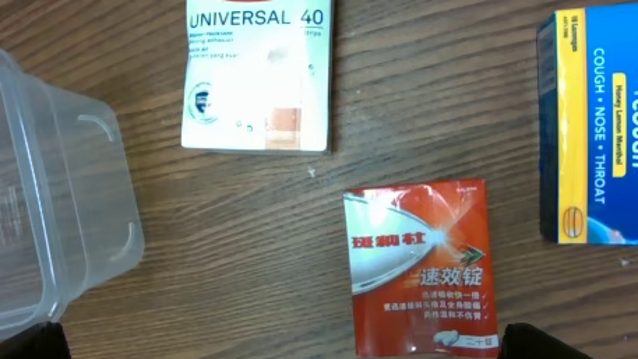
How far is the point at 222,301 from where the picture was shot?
0.28 meters

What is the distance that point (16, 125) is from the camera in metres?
0.19

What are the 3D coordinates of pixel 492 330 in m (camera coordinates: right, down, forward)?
(0.083, 0.073, 0.225)

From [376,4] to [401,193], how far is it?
11.1 centimetres

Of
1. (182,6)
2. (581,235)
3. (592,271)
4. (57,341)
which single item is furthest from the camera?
(182,6)

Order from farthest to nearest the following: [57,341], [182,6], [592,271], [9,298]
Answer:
[9,298], [182,6], [592,271], [57,341]

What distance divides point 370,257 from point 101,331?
7.58 inches

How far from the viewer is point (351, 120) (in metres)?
0.27

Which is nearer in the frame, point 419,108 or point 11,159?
point 419,108

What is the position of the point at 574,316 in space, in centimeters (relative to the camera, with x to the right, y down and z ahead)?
(13.5, 7.3, 25.2)

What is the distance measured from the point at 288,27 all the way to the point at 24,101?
0.13m

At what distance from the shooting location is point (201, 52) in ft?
0.77

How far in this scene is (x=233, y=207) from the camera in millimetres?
277

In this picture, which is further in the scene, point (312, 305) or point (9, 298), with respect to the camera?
point (9, 298)

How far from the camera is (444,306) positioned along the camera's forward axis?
0.23 meters

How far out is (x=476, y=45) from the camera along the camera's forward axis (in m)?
0.26

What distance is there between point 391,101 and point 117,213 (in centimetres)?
17.1

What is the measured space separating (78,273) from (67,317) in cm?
12.0

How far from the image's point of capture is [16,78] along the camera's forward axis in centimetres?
18.8

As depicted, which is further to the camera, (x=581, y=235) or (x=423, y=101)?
(x=423, y=101)

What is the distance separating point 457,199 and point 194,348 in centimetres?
18.5

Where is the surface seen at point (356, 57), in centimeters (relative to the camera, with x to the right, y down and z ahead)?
(2.1, -7.0, 26.5)

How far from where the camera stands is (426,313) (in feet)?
0.76
